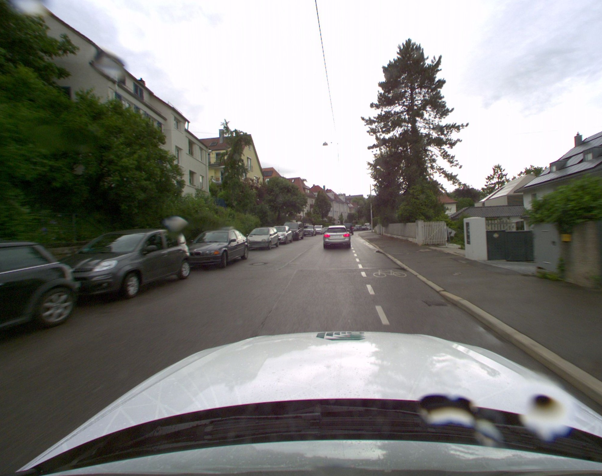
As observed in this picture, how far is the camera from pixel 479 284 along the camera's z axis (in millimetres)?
6256

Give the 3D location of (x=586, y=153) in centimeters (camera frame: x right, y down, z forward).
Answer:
(2341, -682, 2094)

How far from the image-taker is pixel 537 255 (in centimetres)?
640

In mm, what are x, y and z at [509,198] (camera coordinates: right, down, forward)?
(28763, -5309, 36731)

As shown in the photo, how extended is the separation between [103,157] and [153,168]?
5.53ft

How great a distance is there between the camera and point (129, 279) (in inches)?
276

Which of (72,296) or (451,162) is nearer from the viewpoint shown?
(72,296)

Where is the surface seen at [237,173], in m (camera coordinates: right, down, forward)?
(-6.68, -6.97, 32.45)

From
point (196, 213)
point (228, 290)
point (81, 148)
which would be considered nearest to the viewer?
point (228, 290)

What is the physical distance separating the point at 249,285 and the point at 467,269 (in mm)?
6179

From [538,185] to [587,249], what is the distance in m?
28.3

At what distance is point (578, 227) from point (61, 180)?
15.3m

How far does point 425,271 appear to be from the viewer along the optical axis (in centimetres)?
861

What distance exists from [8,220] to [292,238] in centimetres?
2035

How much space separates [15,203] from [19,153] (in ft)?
5.49

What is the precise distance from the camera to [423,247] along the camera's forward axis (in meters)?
15.3

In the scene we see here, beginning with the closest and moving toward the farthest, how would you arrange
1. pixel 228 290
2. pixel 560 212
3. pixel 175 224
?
pixel 560 212, pixel 228 290, pixel 175 224

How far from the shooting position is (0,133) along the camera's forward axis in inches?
317

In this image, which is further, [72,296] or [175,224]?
[175,224]

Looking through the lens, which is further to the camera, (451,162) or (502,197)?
(502,197)

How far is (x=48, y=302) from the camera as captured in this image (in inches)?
207

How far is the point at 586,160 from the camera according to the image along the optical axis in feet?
68.7

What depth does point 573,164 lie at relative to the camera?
22.7 metres
